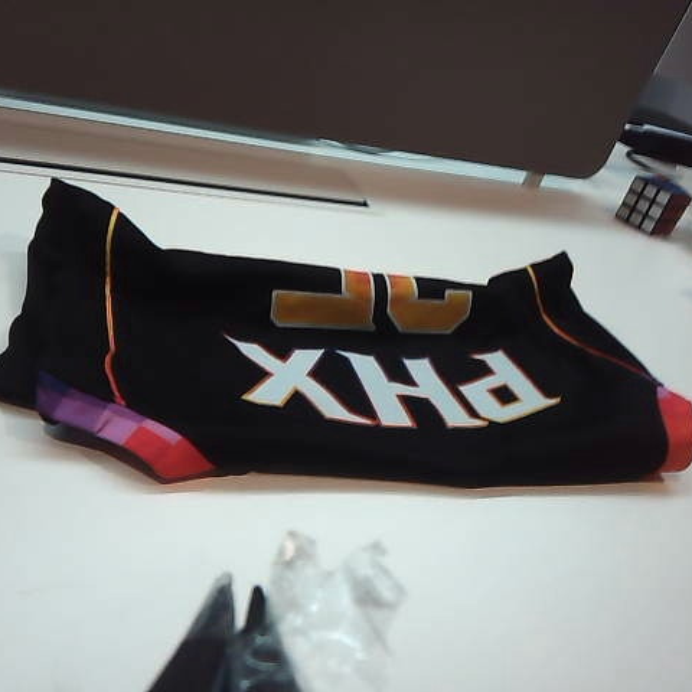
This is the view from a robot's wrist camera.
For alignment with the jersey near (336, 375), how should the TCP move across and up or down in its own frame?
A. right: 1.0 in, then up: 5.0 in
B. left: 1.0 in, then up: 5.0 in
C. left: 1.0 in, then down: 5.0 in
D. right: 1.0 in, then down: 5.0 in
D
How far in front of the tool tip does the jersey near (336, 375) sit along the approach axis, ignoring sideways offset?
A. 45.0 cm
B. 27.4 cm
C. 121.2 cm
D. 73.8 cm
B
